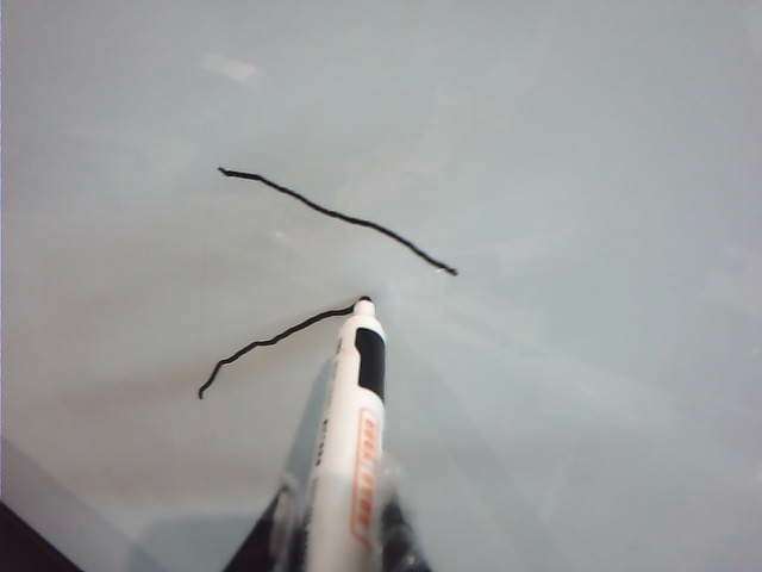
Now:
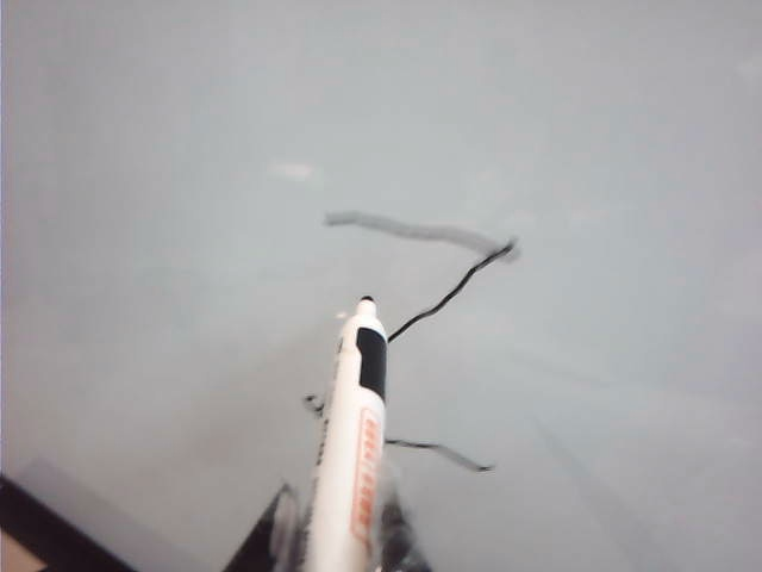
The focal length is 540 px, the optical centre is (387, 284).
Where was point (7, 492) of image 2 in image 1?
out of view
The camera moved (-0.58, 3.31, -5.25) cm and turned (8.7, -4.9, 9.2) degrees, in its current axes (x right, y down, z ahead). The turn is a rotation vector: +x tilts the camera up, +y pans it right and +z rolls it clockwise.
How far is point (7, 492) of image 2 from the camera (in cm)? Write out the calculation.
Same point in image 1: out of view, so can't triangulate
Depth by eye ≈ 48.8 cm
